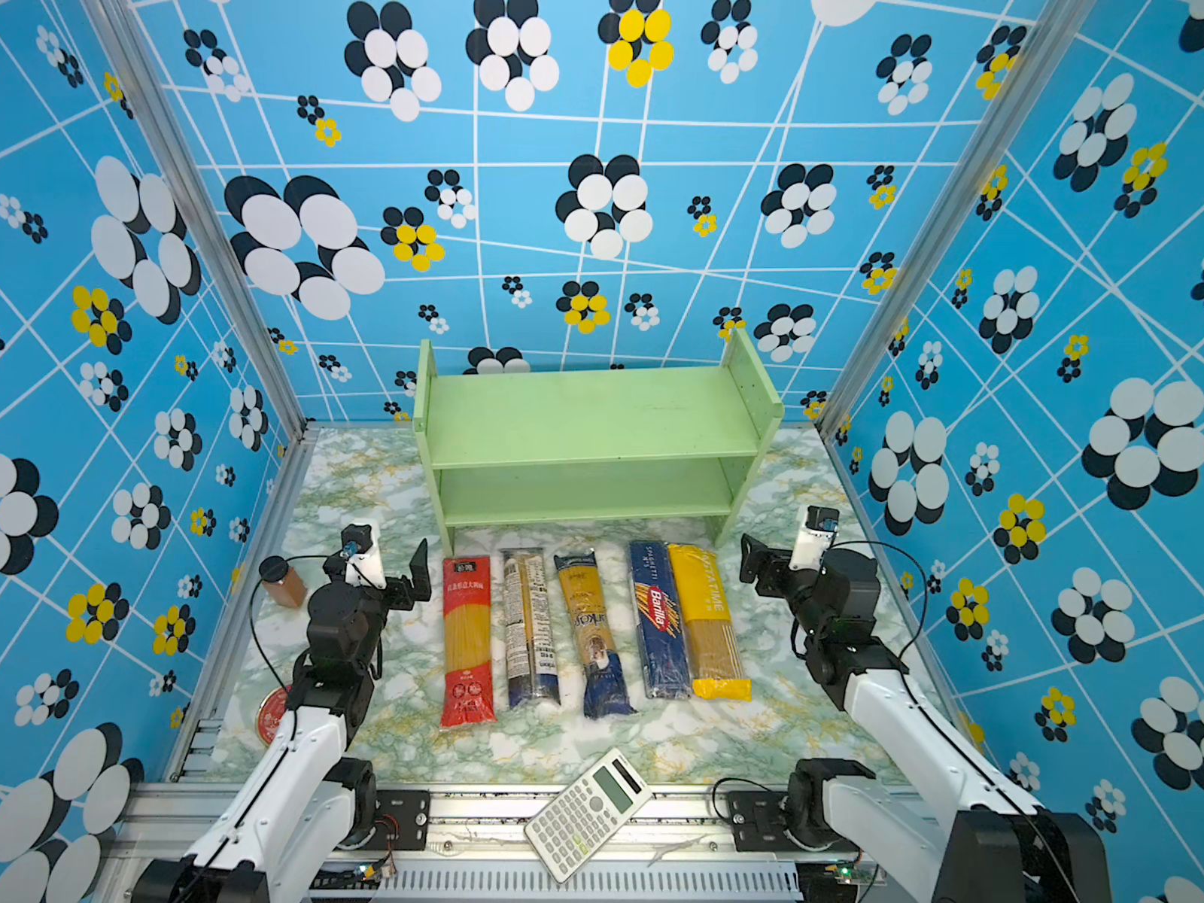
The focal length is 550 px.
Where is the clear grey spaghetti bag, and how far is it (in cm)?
(531, 654), 86.9 cm
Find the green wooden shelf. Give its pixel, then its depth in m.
(545, 453), 0.809 m
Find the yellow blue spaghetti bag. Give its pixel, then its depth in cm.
(604, 690), 82.6 cm
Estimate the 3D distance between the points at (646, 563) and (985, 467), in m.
0.532
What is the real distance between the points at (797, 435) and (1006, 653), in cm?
54.1
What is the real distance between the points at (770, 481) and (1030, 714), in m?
0.522
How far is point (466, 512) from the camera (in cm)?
91.4
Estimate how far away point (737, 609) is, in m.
0.947
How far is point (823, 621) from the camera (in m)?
0.641
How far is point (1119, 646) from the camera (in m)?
0.649
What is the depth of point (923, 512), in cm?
97.1
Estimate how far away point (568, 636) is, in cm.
91.6
